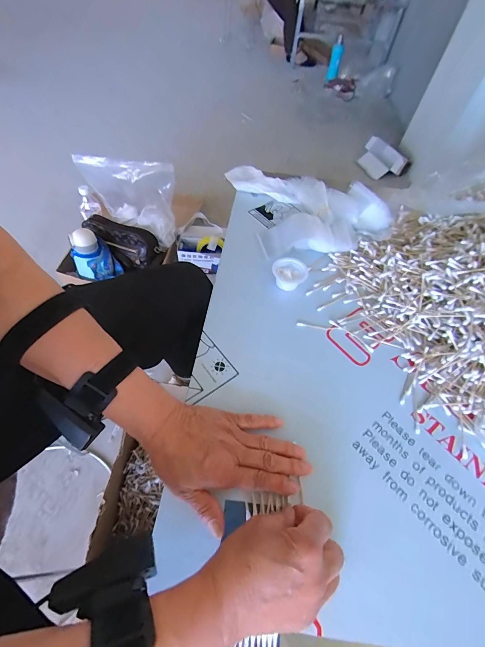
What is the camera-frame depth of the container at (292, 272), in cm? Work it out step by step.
Opposite edges: (271, 271), (308, 271)
True span across the view ≈ 5.8 cm
Apparent span = 308 − 271 = 37 px
Focal length ≈ 300 px
Depth = focal length × true span / apparent span = 300 × 5.8 / 37 = 47.0 cm
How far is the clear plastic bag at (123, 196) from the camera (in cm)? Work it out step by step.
Opposite edges: (76, 168), (174, 168)
True span across the view ≈ 31.6 cm
Apparent span = 174 − 76 = 98 px
Depth = focal length × true span / apparent span = 300 × 31.6 / 98 = 96.7 cm
